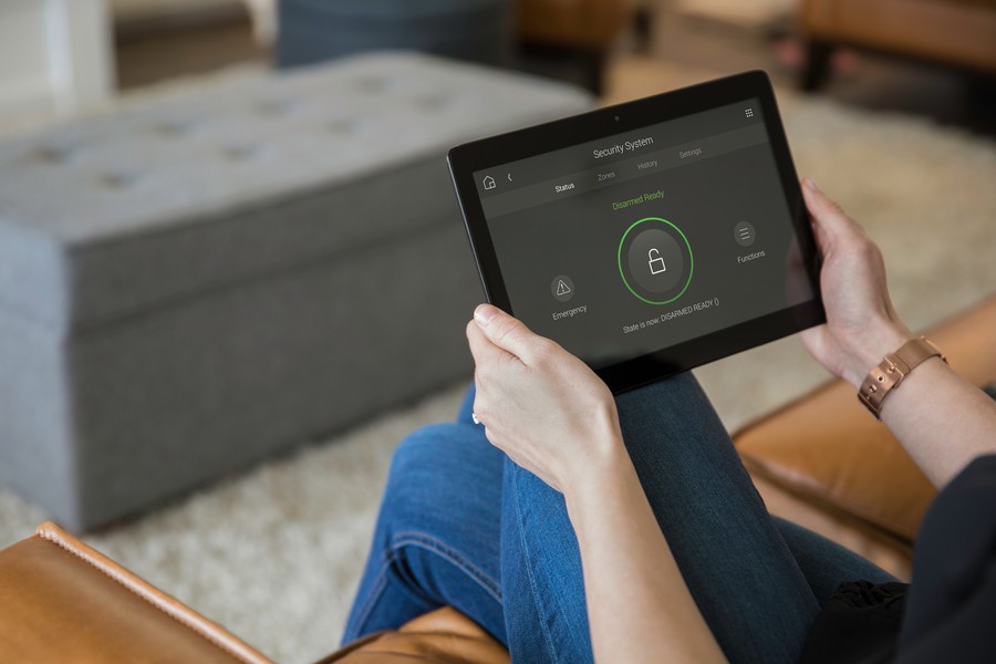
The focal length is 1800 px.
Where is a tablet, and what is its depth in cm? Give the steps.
Pixel: (647, 230)
Opposite edges: (465, 220), (810, 234)
Span in the image = sqrt((810 - 465)^2 + (234 - 220)^2) = 345 px
Physical span: about 22.7 cm
Depth = focal length * physical span / span in the image = 1800 * 22.7 / 345 = 118.4 cm
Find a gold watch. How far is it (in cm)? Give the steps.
Pixel: (894, 372)
Opposite edges: (862, 403), (929, 341)
Span in the image = sqrt((929 - 862)^2 + (403 - 341)^2) = 91 px
Physical span: about 6.0 cm
Depth = focal length * physical span / span in the image = 1800 * 6.0 / 91 = 118.7 cm
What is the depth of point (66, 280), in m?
1.64
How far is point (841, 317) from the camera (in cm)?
122.3
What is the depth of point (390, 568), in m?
1.27
